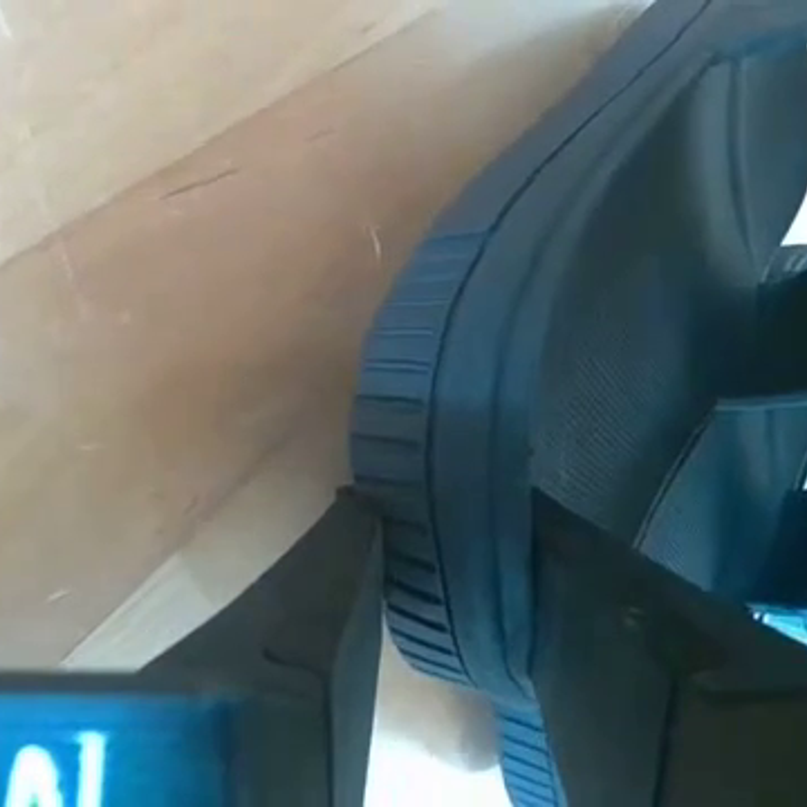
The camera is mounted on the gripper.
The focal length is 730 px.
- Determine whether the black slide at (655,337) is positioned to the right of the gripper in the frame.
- Yes.
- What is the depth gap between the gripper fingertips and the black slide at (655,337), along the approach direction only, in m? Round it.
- About 0.09m.
